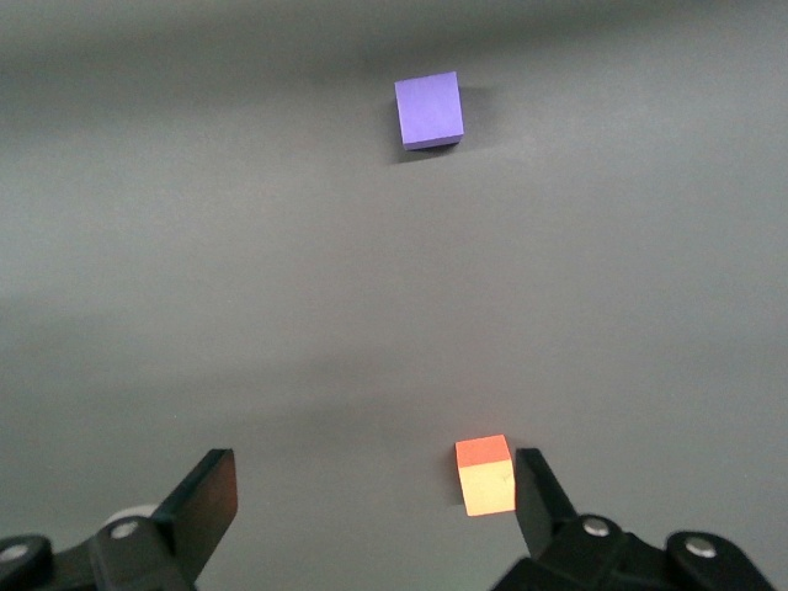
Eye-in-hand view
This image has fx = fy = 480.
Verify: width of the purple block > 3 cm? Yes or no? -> yes
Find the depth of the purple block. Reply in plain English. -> The picture puts the purple block at a depth of 46.8 cm.
